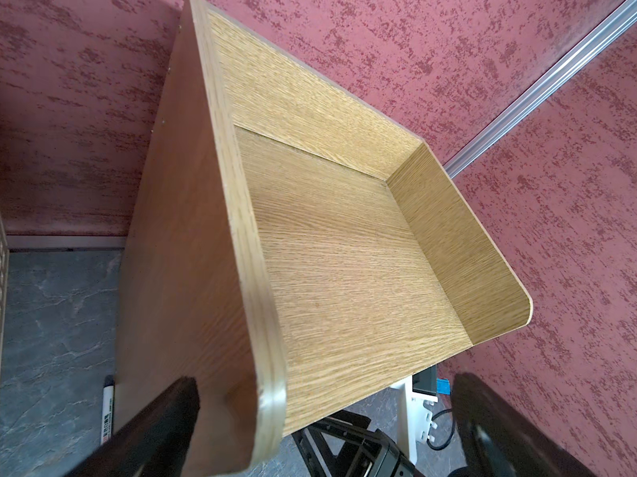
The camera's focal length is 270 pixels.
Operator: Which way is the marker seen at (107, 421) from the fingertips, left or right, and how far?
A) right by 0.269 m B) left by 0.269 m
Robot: B
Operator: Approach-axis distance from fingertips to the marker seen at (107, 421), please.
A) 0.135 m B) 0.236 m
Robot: A
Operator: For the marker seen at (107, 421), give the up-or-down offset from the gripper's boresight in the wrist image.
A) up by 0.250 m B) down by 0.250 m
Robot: B
